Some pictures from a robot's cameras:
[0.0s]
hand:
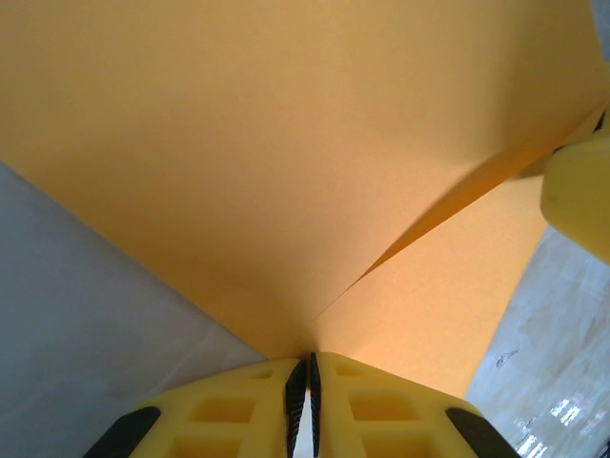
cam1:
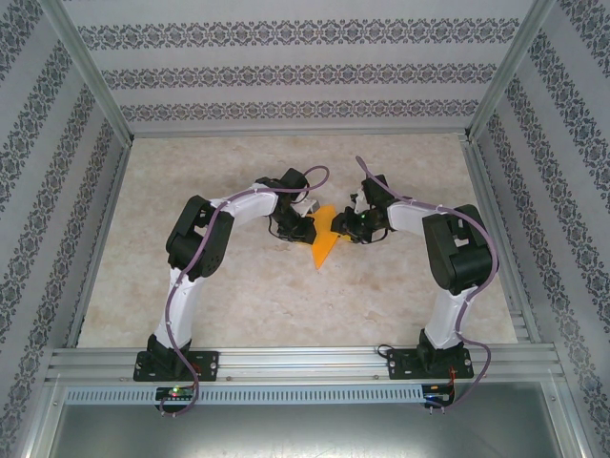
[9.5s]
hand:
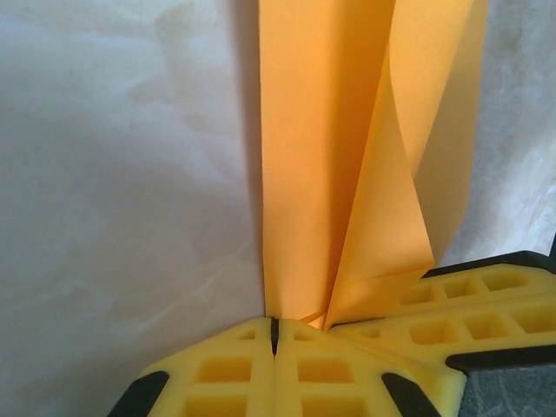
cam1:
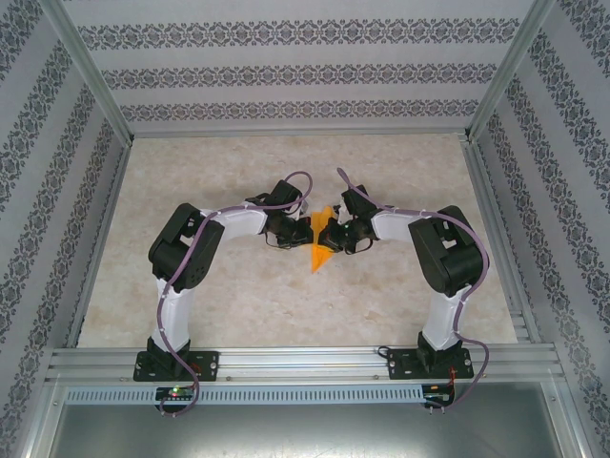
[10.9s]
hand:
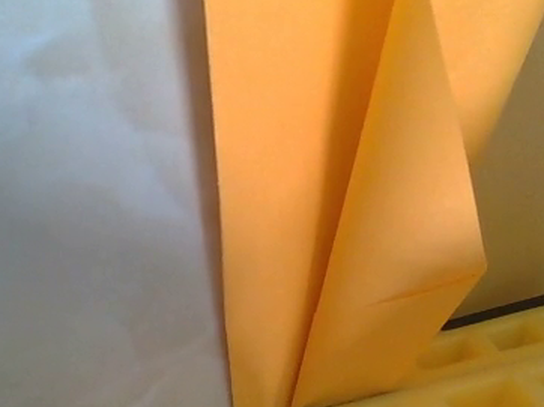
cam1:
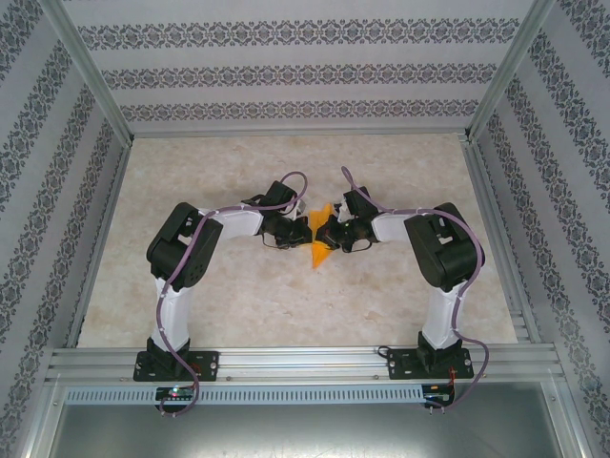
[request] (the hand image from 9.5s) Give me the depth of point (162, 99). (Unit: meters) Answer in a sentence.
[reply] In camera coordinates, point (162, 99) has a depth of 0.062 m.
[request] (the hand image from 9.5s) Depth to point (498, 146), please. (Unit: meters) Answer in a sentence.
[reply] Relative to the camera, point (498, 146) sits at a depth of 0.147 m.
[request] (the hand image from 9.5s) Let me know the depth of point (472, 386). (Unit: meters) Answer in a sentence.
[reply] Point (472, 386) lies at roughly 0.068 m from the camera.
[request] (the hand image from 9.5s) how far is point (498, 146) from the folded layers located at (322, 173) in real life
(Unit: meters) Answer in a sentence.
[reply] The distance separating the folded layers located at (322, 173) and point (498, 146) is roughly 0.107 m.
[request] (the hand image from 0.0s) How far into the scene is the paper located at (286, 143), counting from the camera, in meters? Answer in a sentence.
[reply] From the look of it, the paper located at (286, 143) is 0.069 m from the camera.
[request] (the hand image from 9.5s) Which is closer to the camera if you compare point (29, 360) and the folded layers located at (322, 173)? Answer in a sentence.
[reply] Point (29, 360) and the folded layers located at (322, 173) differ in depth, and the closer of them is point (29, 360).
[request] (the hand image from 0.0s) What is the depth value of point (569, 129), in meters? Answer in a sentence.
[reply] The camera is separated from point (569, 129) by 0.111 m.
